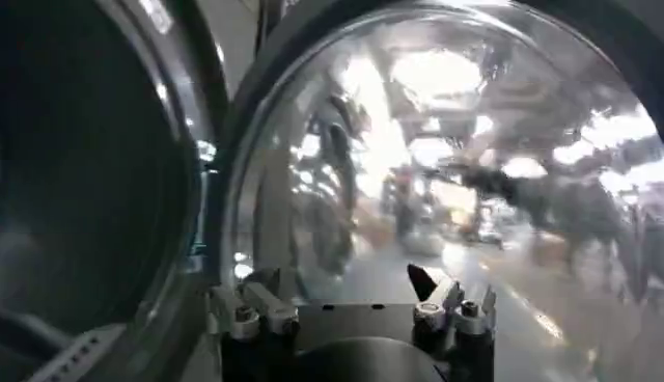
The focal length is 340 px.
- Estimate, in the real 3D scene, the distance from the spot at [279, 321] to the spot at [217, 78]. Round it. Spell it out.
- Thirty-eight centimetres
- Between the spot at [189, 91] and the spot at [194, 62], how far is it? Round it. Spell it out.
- Four centimetres
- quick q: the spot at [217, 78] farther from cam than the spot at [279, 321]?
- Yes
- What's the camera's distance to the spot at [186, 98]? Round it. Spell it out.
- Forty centimetres
